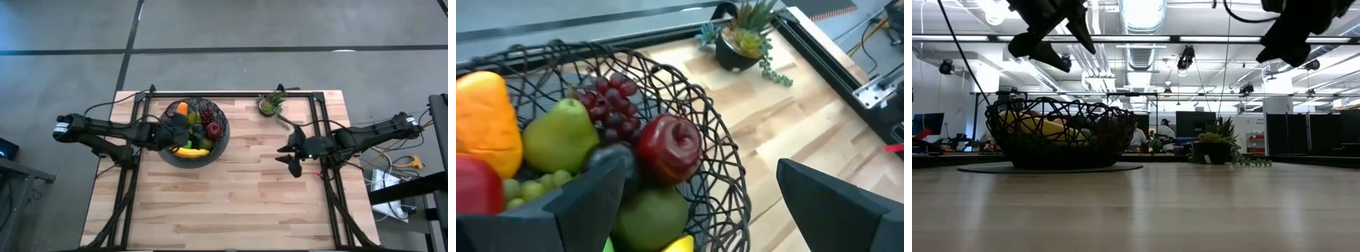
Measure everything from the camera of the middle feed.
Give the along-axis distance from the fingertip plane to the produce at (669, 148). -> 0.107 m.
Q: lateral offset of the produce at (669, 148) from the end effector's fingertips. -> 0.022 m left.
